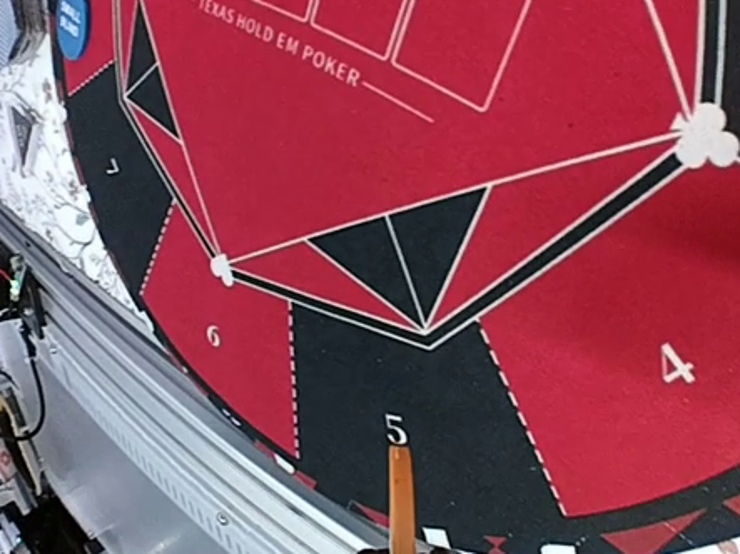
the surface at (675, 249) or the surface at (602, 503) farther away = the surface at (602, 503)
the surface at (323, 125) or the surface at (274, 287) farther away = the surface at (274, 287)
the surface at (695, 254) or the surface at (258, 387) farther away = the surface at (258, 387)
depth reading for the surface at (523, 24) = 5 inches
